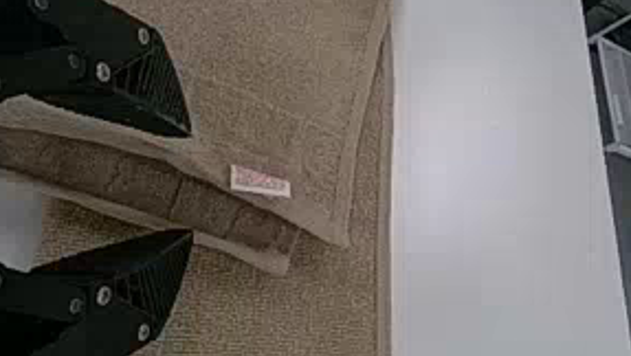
* **pixel column 544, row 238-pixel column 111, row 172 closer to camera:** Pixel column 111, row 172
* **measured depth of pixel column 27, row 106:** 20.7 centimetres
* **depth of pixel column 610, row 161:** 176.6 centimetres
* **more remote of pixel column 566, row 60 and pixel column 293, row 1:** Pixel column 566, row 60
* **pixel column 581, row 62 range from camera:** 42.6 centimetres
